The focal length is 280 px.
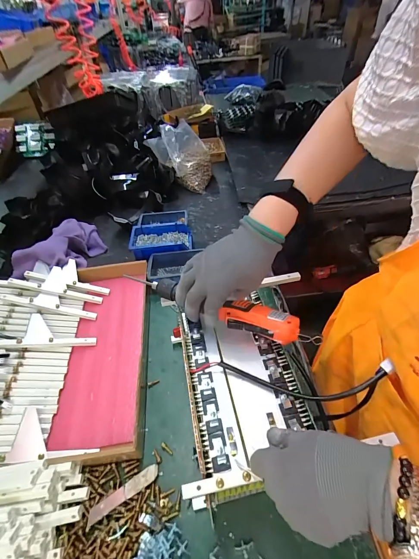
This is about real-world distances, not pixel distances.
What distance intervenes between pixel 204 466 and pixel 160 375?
0.776ft

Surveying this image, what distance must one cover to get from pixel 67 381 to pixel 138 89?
1.479 meters

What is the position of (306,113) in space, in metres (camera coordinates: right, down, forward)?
(0.420, -0.719, 1.230)

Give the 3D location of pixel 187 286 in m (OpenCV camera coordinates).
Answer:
(-0.030, 0.010, 0.393)

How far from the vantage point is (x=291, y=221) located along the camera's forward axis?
373mm

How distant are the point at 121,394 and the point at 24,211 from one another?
27.65 inches

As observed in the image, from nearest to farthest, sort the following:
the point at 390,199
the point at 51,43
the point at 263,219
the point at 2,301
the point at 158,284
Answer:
1. the point at 263,219
2. the point at 158,284
3. the point at 2,301
4. the point at 390,199
5. the point at 51,43

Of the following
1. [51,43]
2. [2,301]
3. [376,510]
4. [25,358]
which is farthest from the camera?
[51,43]

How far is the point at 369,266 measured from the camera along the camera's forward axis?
3.985 ft

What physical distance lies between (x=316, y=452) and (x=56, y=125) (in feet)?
5.262

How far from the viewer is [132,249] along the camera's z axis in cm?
71.0

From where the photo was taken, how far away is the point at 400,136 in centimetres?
26.6

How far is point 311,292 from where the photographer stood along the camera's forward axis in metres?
1.213

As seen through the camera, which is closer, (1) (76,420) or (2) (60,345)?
(1) (76,420)

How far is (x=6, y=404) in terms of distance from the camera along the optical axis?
471 millimetres

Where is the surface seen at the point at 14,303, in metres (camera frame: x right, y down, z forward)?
(-0.418, 0.052, 0.610)

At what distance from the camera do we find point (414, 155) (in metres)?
0.266

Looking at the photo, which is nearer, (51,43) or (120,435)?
(120,435)

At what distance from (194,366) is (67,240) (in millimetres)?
518

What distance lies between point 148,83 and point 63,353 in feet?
4.724

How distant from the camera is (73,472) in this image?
1.393ft

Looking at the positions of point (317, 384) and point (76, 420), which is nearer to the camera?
point (76, 420)

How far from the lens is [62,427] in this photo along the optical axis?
1.560 ft
